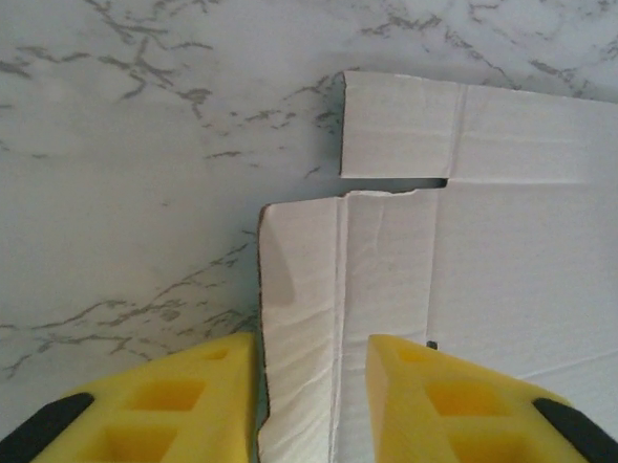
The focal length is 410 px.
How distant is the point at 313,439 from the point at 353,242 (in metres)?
0.052

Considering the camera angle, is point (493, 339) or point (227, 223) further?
point (493, 339)

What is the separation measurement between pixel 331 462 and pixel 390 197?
7.5 centimetres

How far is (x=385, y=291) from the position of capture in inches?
4.36

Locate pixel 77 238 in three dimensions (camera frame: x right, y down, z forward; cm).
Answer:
(-4.5, 0.1, 7.9)

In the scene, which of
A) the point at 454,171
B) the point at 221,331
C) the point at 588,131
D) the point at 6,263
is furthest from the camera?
the point at 588,131

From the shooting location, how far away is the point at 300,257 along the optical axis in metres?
0.093

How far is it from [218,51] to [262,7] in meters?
0.014

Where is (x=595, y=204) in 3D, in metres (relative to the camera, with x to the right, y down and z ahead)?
(0.103, -0.010, 0.146)

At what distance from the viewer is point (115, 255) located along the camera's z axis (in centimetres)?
8.2

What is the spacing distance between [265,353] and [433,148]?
0.068 m

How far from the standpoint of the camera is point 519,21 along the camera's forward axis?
11.6cm

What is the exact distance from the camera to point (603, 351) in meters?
0.166

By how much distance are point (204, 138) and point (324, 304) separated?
0.155 feet

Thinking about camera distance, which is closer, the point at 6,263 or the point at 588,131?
the point at 6,263

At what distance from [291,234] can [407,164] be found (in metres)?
0.038

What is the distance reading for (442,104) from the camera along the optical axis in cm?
10.9

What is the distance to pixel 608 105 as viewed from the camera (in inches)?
5.50

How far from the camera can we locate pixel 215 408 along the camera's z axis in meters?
0.063

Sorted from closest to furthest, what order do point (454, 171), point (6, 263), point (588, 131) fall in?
point (6, 263) < point (454, 171) < point (588, 131)

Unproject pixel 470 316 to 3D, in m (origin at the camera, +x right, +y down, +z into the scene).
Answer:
(0.050, 0.027, 0.128)

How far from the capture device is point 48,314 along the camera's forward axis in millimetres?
79

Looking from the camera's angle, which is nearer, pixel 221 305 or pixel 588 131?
pixel 221 305
